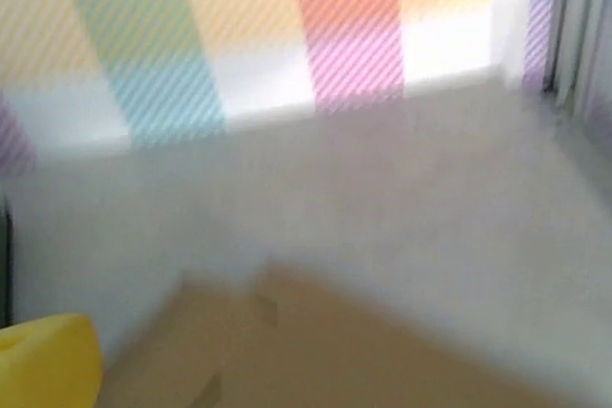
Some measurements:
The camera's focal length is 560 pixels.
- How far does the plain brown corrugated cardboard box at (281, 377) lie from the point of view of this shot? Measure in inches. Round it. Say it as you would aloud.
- thirteen inches
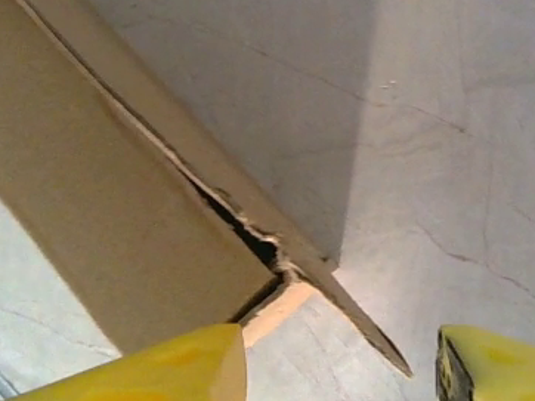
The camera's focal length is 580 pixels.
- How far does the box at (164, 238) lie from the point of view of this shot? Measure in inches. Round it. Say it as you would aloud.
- five inches
